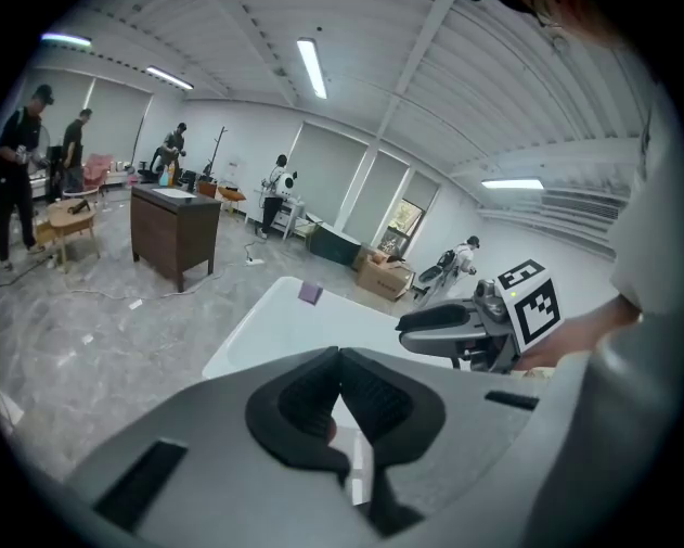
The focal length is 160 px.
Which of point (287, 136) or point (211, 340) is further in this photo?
point (287, 136)

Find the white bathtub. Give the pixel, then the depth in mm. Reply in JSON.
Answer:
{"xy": [267, 321], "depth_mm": 768}

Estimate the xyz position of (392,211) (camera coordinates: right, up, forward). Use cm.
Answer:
(125.0, 153.8, 374.9)

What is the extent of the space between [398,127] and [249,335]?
4004mm

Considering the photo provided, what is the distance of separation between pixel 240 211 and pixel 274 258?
7.816ft

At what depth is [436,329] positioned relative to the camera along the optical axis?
0.572 feet

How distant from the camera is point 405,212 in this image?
150.18 inches

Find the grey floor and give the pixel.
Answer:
(92, 343)

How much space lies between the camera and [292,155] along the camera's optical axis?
3.284 meters

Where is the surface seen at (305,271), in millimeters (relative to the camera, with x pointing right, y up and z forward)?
(-580, 33, 2531)

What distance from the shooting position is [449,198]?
3.455 meters

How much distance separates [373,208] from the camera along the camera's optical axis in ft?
12.343

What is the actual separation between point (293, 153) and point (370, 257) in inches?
121.08

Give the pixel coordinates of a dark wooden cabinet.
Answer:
(175,228)

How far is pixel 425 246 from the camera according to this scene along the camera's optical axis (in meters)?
3.909

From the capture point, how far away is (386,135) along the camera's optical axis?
9.236 ft

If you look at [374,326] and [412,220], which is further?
[412,220]

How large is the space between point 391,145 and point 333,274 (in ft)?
10.736

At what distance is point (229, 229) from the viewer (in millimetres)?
2688

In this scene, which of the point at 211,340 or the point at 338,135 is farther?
the point at 338,135

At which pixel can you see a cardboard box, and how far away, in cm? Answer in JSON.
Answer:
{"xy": [384, 280], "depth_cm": 280.9}
